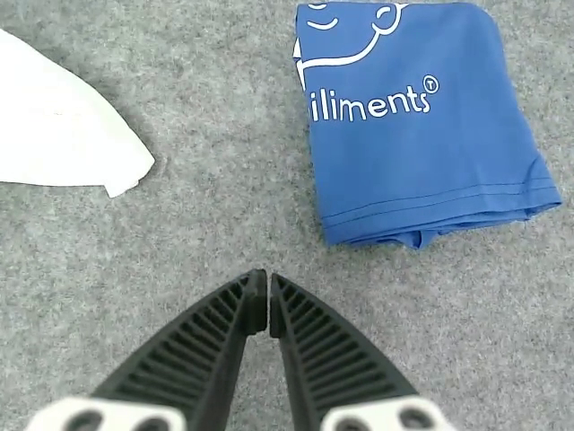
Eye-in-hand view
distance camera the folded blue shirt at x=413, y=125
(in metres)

~0.258m

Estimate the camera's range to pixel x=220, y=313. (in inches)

~4.6in

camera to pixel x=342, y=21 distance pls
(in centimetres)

~26.4cm

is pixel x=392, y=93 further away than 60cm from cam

nope

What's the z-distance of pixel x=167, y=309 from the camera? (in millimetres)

~231mm

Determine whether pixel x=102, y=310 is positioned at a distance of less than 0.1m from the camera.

nope

